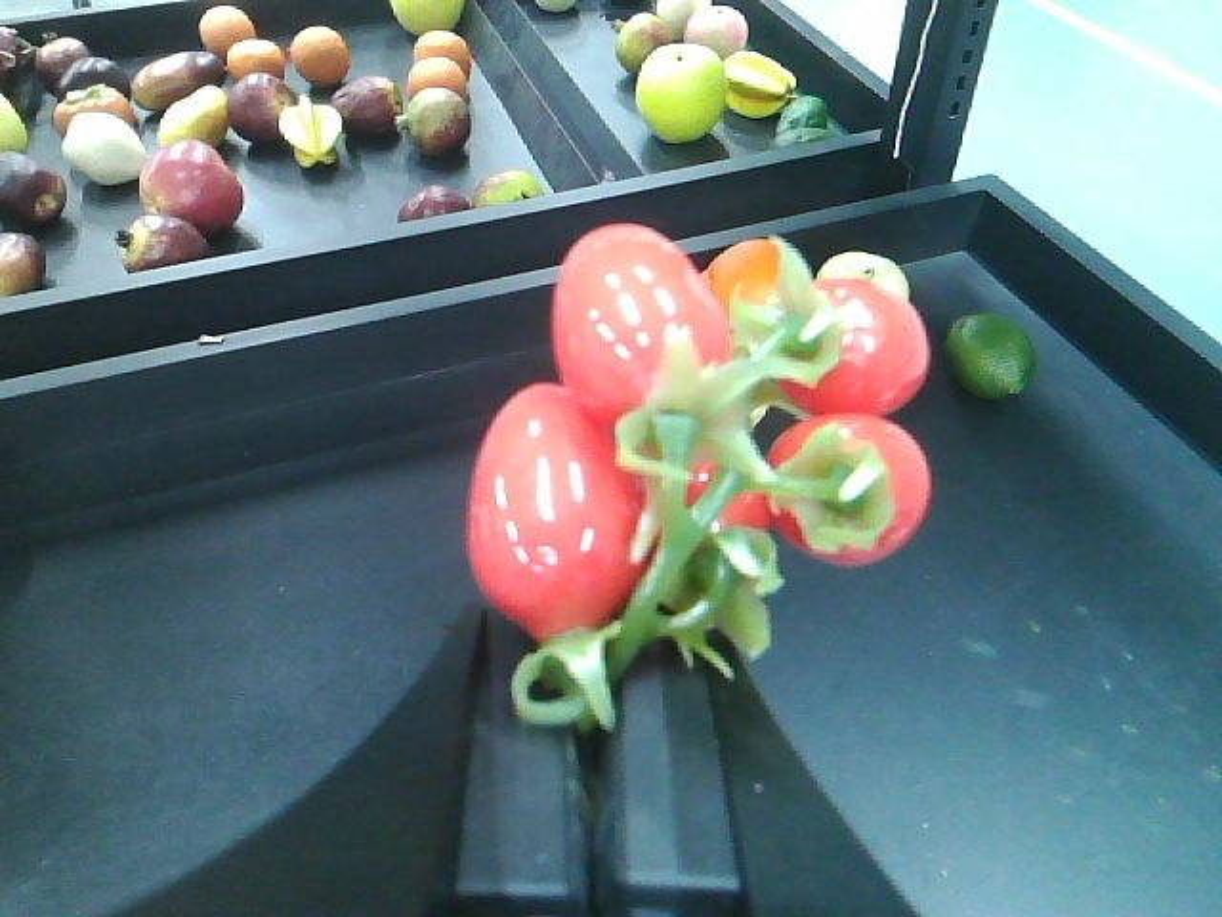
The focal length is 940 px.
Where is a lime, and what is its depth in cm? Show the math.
Pixel: (991, 352)
Endpoints: (981, 313), (1002, 398)
Size in pixels = sqrt((1002 - 981)^2 + (398 - 313)^2) = 88 px
True size: about 7.6 cm
Distance from the camera = focal length * true size / size in pixels = 940 * 7.6 / 88 = 81.2 cm
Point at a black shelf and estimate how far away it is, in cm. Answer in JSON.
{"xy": [1070, 633], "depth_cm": 64.5}
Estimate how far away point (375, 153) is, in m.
1.178
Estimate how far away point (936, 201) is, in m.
0.932
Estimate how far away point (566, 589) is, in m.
0.099
